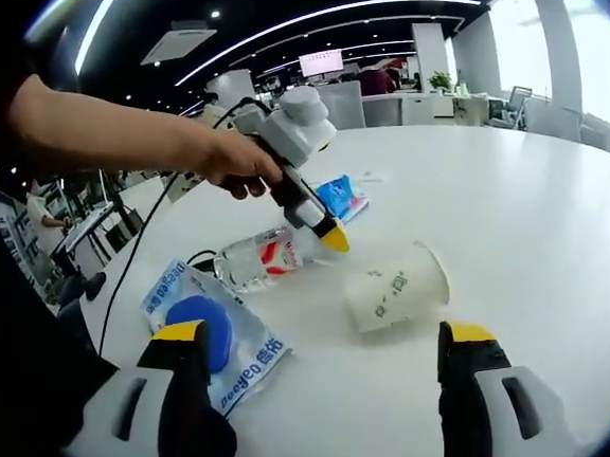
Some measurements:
Operator: Is point (251, 168) further away from the camera than point (128, 245)? Write 1 for yes and 0 for no.
Robot: 0
Operator: How far is point (215, 166) from point (191, 331) in m? No need to be exact.
Robot: approx. 0.18 m
Operator: Estimate how far from the lens point (215, 166) is. Give it in m. No need to be exact.
Robot: approx. 0.22 m
Operator: I want to know how far point (461, 311) is from the camera. Give it in m. No need to be exact.
Robot: approx. 0.18 m
Operator: What depth would a depth sensor at the camera report for point (428, 159) in m? No need to be exact.
Robot: approx. 0.51 m
Operator: Kindly provide the distance between point (461, 311) and point (428, 159). Give it in m. No need to be exact.
Robot: approx. 0.46 m
Operator: What depth would a depth sensor at the camera report for point (345, 211) in m? No need to be exact.
Robot: approx. 0.38 m
Operator: How far away does point (191, 331) sit from the point where this was shot in m? No need to be exact.
Robot: approx. 0.09 m
